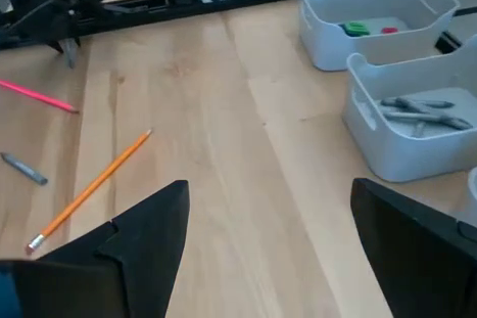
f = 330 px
Which side of the orange pencil seen at (94, 185) is the grey crayon seen at (16, 164) not on, left or right? right
Someone told to hand over the right one of the orange pencil seen at (94, 185) and the grey crayon seen at (16, 164), as seen in this photo, gives the orange pencil seen at (94, 185). Was that wrong? no
